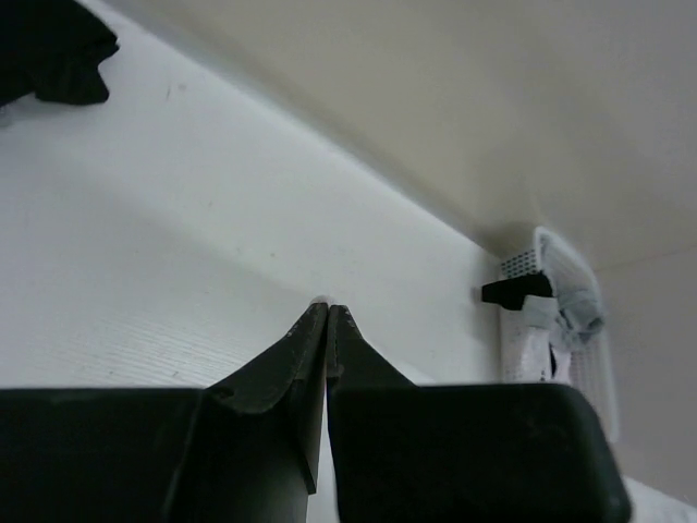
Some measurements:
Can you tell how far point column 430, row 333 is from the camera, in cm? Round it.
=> 65 cm or so.
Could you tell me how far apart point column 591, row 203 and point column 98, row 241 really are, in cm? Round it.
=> They're about 71 cm apart.
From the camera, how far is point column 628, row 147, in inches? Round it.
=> Approximately 23 in.
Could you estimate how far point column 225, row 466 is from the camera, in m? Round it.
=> Roughly 0.04 m from the viewpoint.
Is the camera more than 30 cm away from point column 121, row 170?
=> yes
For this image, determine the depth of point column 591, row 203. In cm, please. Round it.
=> About 70 cm.
